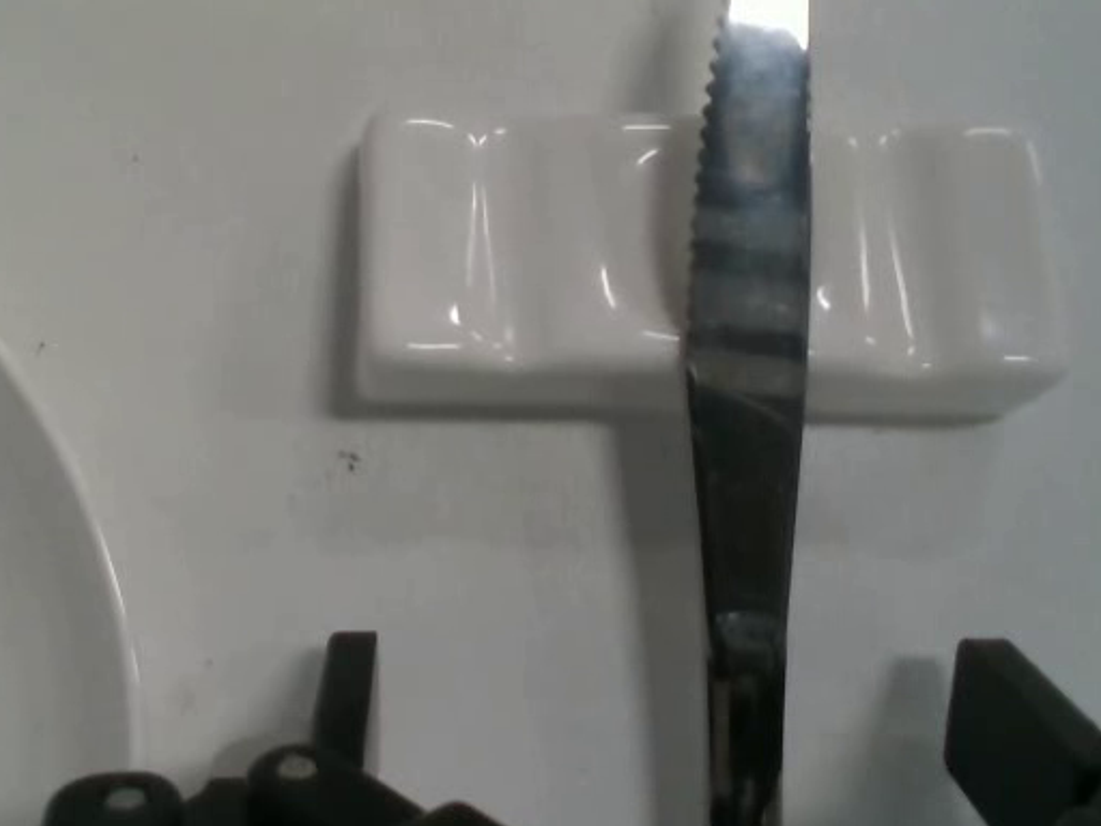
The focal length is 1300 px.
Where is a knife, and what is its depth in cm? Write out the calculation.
Position in the image: (751, 231)
Edge pixels: (688, 405), (802, 411)
Size in the image = √((802 − 688)² + (411 − 405)²) = 114 px
True size ≈ 1.6 cm
Distance from the camera = focal length × true size ÷ size in the image = 1300 × 1.6 ÷ 114 = 18.2 cm
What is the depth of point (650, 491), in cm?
20.6
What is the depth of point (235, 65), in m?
0.212
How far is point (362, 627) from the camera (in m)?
0.200
